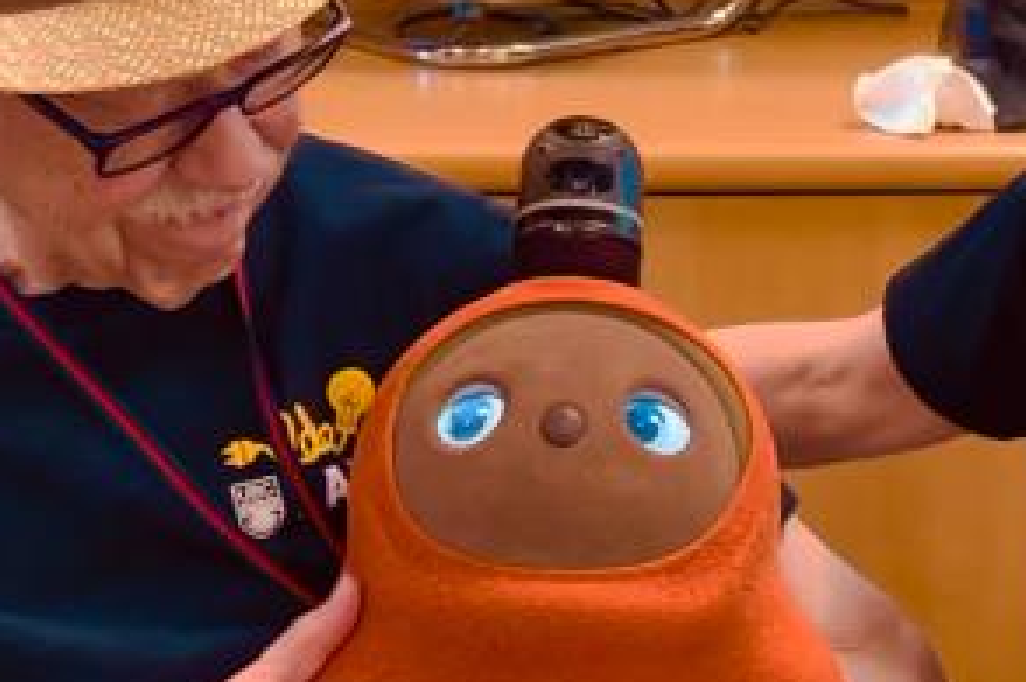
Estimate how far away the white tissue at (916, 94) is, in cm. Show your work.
Edge pixels: (851, 100), (988, 91)
Physical span ≈ 12.0 cm
Span in the image = √((988 - 851)² + (100 - 91)²) = 137 px
Focal length ≈ 2310 px
Distance = focal length × physical span / span in the image = 2310 × 12.0 / 137 = 202.3 cm
